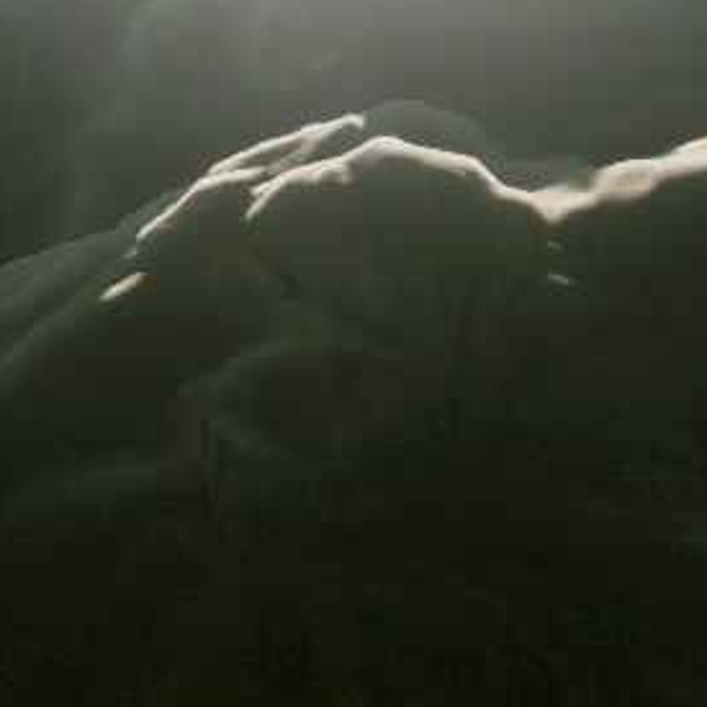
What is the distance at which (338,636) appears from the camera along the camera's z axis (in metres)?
9.58

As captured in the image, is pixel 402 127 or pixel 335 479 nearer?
pixel 335 479

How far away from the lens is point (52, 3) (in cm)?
2642

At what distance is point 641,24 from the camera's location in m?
16.5

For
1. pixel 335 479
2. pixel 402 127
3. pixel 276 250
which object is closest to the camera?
pixel 335 479

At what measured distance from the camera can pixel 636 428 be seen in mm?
8221

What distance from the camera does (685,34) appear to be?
16220mm

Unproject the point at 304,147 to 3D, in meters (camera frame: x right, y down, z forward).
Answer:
(-0.78, -3.13, 12.12)

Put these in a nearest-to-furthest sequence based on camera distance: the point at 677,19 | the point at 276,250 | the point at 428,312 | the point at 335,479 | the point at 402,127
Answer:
1. the point at 335,479
2. the point at 428,312
3. the point at 276,250
4. the point at 402,127
5. the point at 677,19

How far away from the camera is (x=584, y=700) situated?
9117mm

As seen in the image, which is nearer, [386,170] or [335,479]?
[335,479]

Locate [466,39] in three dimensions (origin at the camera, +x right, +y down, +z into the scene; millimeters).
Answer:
(2212, -6400, 16561)

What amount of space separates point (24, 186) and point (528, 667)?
22758 millimetres

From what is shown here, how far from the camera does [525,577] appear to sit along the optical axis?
869 cm

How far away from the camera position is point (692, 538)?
7.67 metres

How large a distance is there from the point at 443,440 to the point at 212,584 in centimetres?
315

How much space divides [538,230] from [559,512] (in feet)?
9.83

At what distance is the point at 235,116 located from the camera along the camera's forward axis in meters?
21.5

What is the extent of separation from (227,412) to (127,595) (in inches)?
95.3

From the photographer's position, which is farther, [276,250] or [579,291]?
[276,250]

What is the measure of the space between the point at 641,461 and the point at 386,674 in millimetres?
3606

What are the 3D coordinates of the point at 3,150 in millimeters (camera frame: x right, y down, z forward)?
(-11485, -6688, 25130)

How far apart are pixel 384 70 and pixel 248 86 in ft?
19.7
